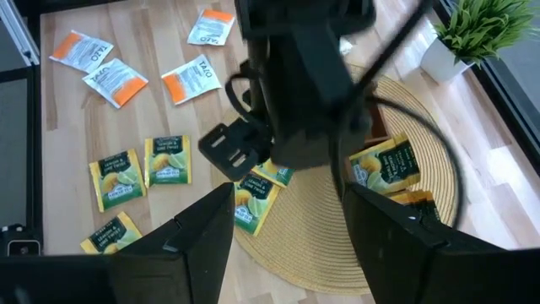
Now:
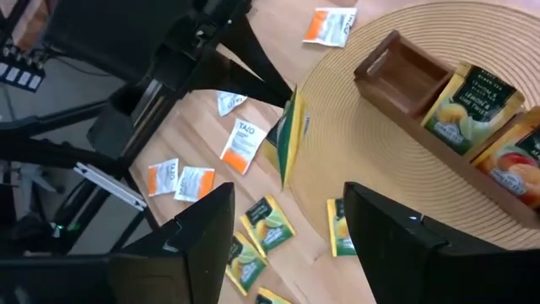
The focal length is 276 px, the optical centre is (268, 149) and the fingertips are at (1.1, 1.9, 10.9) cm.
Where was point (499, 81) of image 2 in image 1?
[413, 160]
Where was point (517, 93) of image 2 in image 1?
[418, 174]
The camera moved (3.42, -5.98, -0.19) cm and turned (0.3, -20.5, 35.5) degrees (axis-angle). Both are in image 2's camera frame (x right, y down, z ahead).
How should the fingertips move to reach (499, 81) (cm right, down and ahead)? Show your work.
Match in image 1: (413, 160)
Lens distortion: small
Without the rotation = (413, 160) rotated by (-0.3, 20.5, -35.5) degrees = (539, 16)
Disparity in y = 16 - 81 = -65 px
Pixels from centre = 16 - 149 = -133 px
Depth = (focal length * move down - pixels from centre * move ahead) / disparity = (276 * (-5.98) - (-133) * (-0.19)) / (-65) = (-1650.48 - 25.27) / (-65) = -1675.75 / (-65) = 25.8 cm
Right of the camera ≈ 21.9 cm
Down from the camera ≈ -6.4 cm
From the fingertips = (right, down, depth) - fingertips = (21.9, -6.4, 25.8) - (1.1, 1.9, 10.9) = (20.8, -8.3, 14.9) cm
Between the fingers? no
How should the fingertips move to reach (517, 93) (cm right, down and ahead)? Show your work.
Match in image 1: (418, 174)
Lens distortion: small
Without the rotation = (418, 174) rotated by (-0.3, 20.5, -35.5) degrees = (559, 25)
Disparity in y = 25 - 93 = -68 px
Pixels from centre = 25 - 149 = -124 px
Depth = (focal length * move down - pixels from centre * move ahead) / disparity = (276 * (-5.98) - (-124) * (-0.19)) / (-68) = (-1650.48 - 23.56) / (-68) = -1674.04 / (-68) = 24.6 cm
Right of the camera ≈ 22.5 cm
Down from the camera ≈ -5.0 cm
From the fingertips = (right, down, depth) - fingertips = (22.5, -5.0, 24.6) - (1.1, 1.9, 10.9) = (21.4, -6.9, 13.7) cm
Between the fingers? no
